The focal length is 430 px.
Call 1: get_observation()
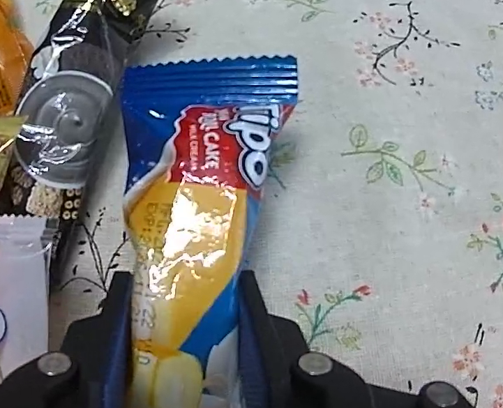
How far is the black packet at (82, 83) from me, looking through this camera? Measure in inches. About 5.3 inches.
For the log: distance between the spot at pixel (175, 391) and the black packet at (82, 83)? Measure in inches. About 4.1 inches.
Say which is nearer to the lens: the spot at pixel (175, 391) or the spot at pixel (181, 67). The spot at pixel (175, 391).
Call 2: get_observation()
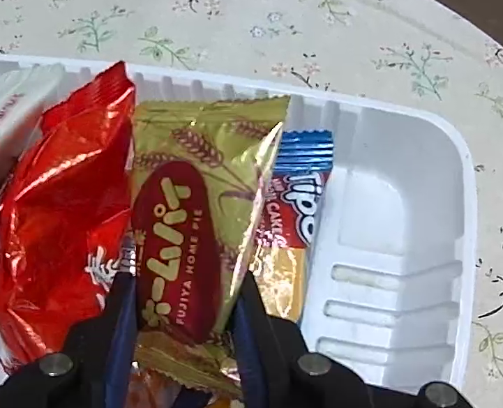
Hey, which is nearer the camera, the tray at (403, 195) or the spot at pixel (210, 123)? The spot at pixel (210, 123).
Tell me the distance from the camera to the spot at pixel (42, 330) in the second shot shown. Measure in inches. About 4.3 inches.
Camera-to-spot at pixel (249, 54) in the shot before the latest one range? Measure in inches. About 6.7 inches.
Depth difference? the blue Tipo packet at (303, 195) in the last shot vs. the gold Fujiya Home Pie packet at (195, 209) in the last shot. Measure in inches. About 1.9 inches.
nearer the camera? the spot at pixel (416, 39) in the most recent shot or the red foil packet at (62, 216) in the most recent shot The red foil packet at (62, 216) in the most recent shot.
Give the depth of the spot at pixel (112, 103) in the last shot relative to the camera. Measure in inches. About 5.1 inches.
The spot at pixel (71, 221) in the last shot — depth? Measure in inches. About 4.7 inches.
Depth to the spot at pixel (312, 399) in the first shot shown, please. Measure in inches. About 2.9 inches.
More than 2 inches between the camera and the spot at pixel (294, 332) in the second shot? Yes.
